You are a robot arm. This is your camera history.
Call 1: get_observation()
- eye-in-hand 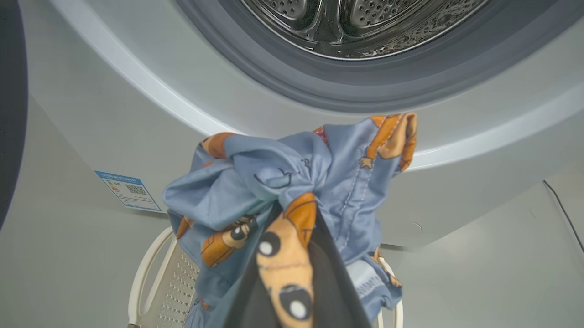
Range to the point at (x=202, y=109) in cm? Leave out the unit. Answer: 21.3
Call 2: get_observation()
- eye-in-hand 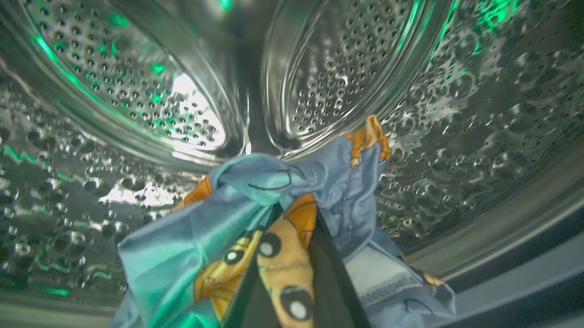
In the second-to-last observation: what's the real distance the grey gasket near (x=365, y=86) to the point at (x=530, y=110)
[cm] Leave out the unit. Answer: 17.1
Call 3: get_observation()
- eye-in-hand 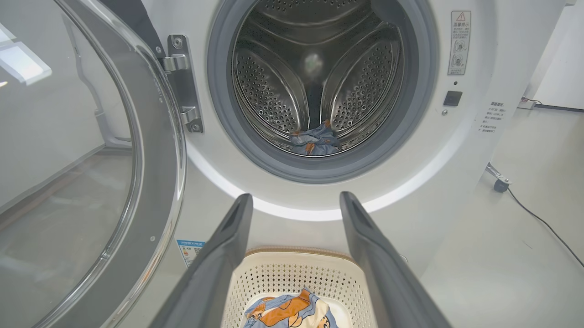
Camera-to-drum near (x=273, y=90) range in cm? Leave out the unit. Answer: 64.2
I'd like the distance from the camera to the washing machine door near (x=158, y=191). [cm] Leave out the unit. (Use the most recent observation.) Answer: 22.5
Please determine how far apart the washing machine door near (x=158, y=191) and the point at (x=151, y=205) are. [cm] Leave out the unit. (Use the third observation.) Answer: 1.8
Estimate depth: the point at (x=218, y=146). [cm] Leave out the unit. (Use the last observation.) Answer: 36.9
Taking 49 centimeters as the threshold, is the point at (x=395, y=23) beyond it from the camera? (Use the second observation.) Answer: No
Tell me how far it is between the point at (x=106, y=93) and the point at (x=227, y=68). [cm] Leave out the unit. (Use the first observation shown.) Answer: 10.5
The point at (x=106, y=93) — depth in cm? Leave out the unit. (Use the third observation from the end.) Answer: 18.2
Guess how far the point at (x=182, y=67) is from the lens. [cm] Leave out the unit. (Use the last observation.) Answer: 30.3
